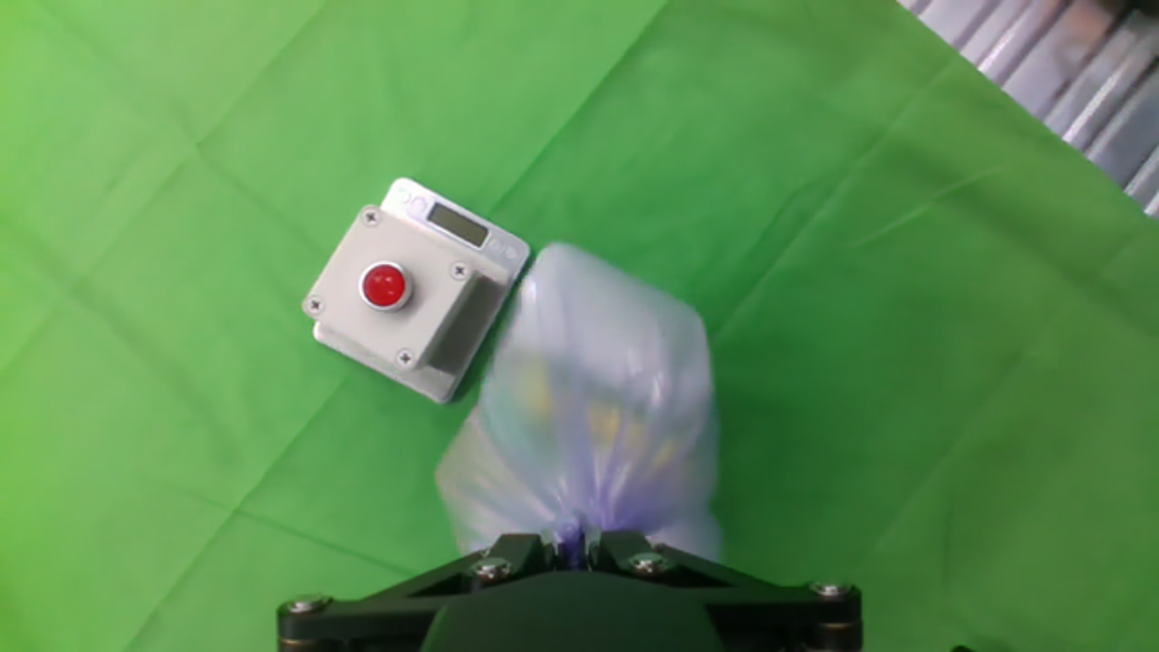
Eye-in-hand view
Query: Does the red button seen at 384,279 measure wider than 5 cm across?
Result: Nope
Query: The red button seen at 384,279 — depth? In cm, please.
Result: About 46.0 cm
